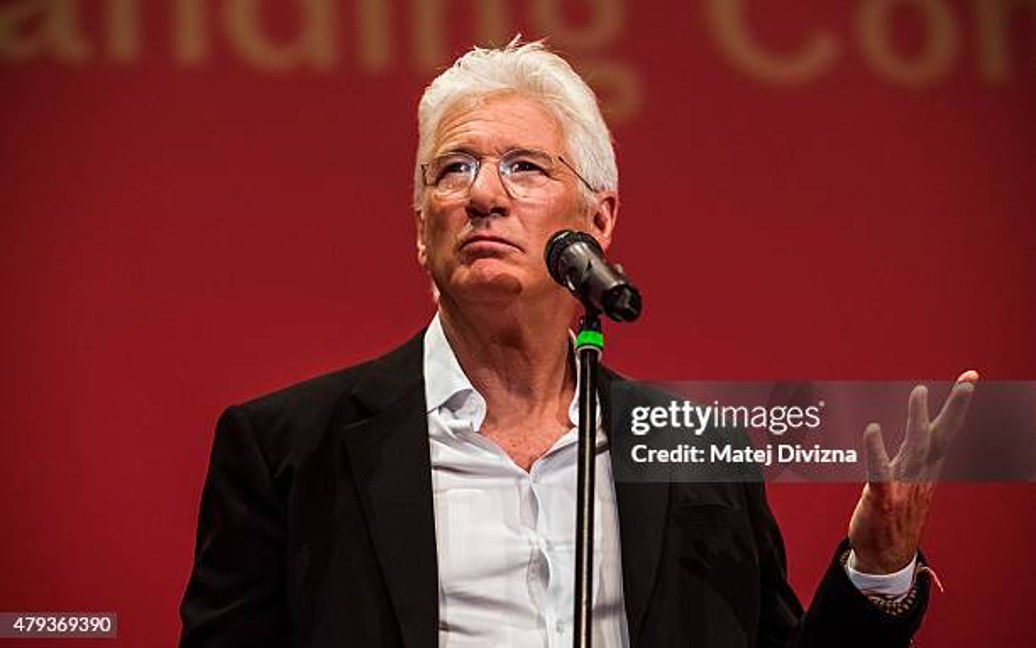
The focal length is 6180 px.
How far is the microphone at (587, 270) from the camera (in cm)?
490.3
